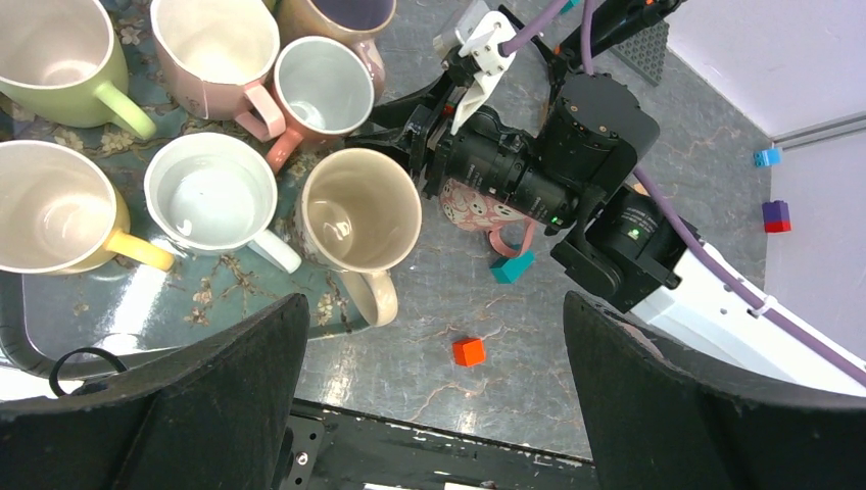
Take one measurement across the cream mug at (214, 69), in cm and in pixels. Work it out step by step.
Actual size: about 7.7 cm
Opposite edges: (165, 73), (272, 65)
Size in pixels = sqrt((272 - 165)^2 + (73 - 65)^2) = 107 px
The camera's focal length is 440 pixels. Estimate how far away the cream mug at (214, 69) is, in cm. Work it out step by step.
Depth = focal length * actual size / size in pixels = 440 * 7.7 / 107 = 31.7 cm
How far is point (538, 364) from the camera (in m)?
0.566
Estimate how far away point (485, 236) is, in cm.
54.7
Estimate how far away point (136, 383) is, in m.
0.077
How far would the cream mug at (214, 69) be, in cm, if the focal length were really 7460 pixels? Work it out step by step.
Depth = focal length * actual size / size in pixels = 7460 * 7.7 / 107 = 536.8 cm
